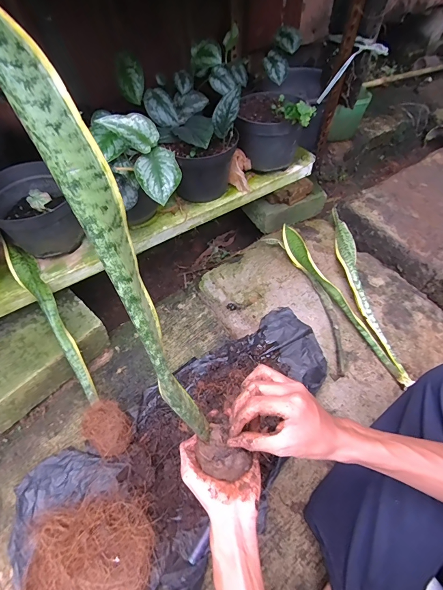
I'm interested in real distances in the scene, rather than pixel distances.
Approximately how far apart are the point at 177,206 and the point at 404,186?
2.641 feet

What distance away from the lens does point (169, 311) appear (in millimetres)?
755

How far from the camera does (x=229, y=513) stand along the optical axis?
0.350 meters

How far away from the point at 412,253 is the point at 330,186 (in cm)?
47.1

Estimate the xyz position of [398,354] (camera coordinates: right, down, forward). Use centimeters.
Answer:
(38.6, 12.9, 69.5)

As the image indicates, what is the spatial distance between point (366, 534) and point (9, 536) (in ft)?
1.777

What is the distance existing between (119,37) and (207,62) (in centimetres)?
33.8

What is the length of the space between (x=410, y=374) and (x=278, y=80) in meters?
0.750

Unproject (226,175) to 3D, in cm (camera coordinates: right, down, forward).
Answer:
(1.3, -28.6, 76.4)

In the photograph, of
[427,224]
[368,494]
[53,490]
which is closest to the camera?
[368,494]

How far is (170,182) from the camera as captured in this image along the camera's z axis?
476mm

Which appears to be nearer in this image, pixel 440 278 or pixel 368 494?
pixel 368 494

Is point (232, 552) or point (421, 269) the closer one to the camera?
point (232, 552)

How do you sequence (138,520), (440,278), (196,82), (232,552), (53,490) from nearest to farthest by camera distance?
(232,552)
(138,520)
(53,490)
(196,82)
(440,278)

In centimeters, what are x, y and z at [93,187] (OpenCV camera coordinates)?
(-7.5, -6.3, 18.8)

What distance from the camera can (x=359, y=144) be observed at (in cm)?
129.9

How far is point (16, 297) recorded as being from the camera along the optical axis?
600 millimetres

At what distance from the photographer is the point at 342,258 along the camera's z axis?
2.757 feet

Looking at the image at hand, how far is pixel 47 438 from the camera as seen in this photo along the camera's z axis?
597 mm

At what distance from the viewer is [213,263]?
994mm

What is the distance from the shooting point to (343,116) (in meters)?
1.187

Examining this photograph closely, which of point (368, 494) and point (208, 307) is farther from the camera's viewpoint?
point (208, 307)

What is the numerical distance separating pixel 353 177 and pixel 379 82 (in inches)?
23.48
